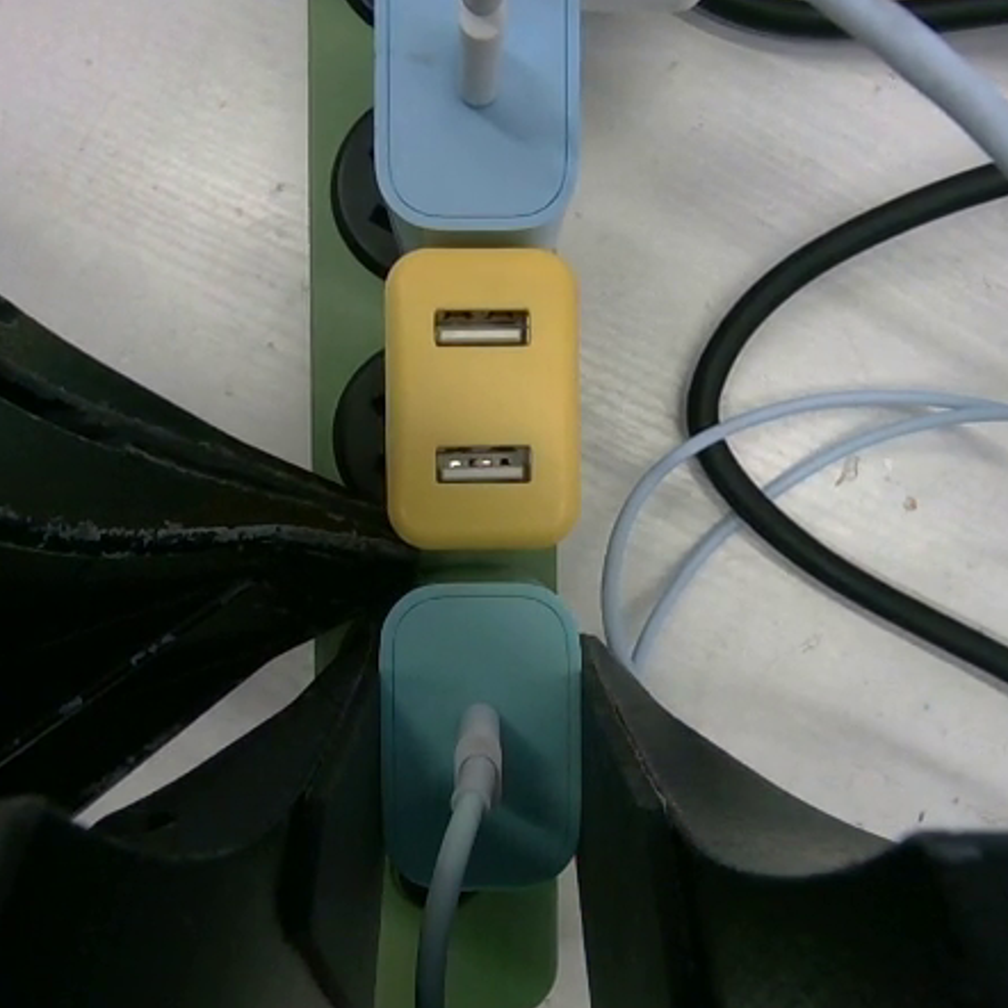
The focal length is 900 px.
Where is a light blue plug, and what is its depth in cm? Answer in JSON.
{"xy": [475, 176], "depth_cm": 11.8}
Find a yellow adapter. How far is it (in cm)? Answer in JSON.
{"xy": [480, 318], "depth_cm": 11.7}
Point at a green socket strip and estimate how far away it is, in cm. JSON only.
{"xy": [505, 945], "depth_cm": 16.1}
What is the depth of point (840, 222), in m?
0.190
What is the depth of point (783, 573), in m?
0.192
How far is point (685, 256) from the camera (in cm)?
19.1
